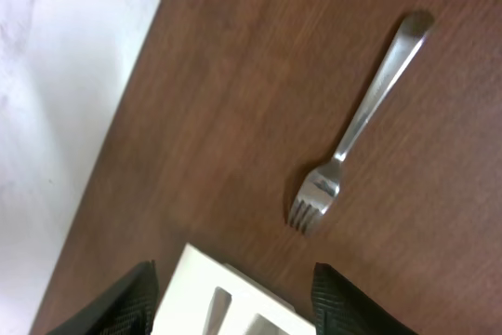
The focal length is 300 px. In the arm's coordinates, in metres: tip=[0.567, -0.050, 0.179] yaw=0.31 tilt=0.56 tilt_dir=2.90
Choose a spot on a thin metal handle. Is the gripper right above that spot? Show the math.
Thin metal handle: pixel (416, 23)
Where the gripper would land: (331, 182)
Gap right in the image ≈ 0.051 m
Gap up in the image ≈ 0.117 m
Image right, in the arm's axes = (cos(yaw), sin(yaw)) = (cos(0.31), sin(0.31)) = (0.952, 0.305)
Image up, in the arm's axes = (-sin(yaw), cos(yaw)) = (-0.305, 0.952)
Move = gap right * image right + gap up * image up = 0.051 * (0.952, 0.305) + 0.117 * (-0.305, 0.952) = (0.013, 0.127) m
New position = tip + move = (0.567, -0.050) + (0.013, 0.127) = (0.580, 0.077) m
Length of the move = sqrt(0.013^2 + 0.127^2) = 0.128 m
Lined up (within 0.02 m)? 0.128 >= 0.02, so no
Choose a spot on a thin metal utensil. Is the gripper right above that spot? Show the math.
Thin metal utensil: pixel (320, 189)
Where the gripper would land: (331, 182)
Gap right in the image ≈ -0.008 m
Gap up in the image ≈ -0.006 m
Image right, in the arm's axes = (cos(yaw), sin(yaw)) = (cos(0.31), sin(0.31)) = (0.952, 0.305)
Image up, in the arm's axes = (-sin(yaw), cos(yaw)) = (-0.305, 0.952)
Move = gap right * image right + gap up * image up = -0.008 * (0.952, 0.305) + (-0.006) * (-0.305, 0.952) = (-0.006, -0.008) m
New position = tip + move = (0.567, -0.050) + (-0.006, -0.008) = (0.561, -0.058) m
Length of the move = sqrt((-0.006)^2 + (-0.008)^2) = 0.010 m
Lined up (within 0.02 m)? 0.010 < 0.02, so yes
